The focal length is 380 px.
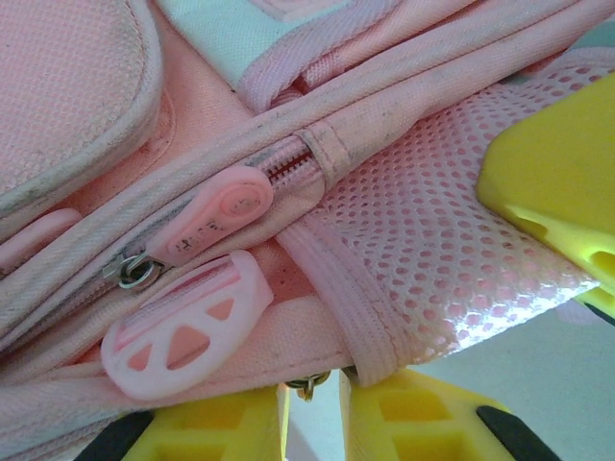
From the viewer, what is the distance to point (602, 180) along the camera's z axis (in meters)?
0.055

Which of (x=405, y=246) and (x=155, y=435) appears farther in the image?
(x=405, y=246)

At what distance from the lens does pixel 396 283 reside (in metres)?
0.075

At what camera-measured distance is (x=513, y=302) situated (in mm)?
68

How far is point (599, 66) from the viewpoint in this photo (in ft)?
0.275

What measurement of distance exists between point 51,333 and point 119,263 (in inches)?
0.93

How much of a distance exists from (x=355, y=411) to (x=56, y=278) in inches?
2.72

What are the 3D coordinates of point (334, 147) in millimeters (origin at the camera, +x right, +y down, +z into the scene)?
(6, -19, 90)

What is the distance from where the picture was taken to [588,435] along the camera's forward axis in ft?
0.621

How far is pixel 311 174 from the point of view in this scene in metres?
0.090

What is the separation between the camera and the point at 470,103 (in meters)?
0.100

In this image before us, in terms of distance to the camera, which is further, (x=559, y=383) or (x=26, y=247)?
(x=559, y=383)

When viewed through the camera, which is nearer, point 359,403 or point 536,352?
point 359,403

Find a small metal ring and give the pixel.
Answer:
(307, 385)

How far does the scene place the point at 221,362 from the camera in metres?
0.068

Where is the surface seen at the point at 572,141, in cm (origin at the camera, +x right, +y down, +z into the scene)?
(4.3, -1.4, 6.1)

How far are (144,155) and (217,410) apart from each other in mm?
71

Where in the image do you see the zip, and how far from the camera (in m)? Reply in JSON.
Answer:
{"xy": [279, 168], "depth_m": 0.089}
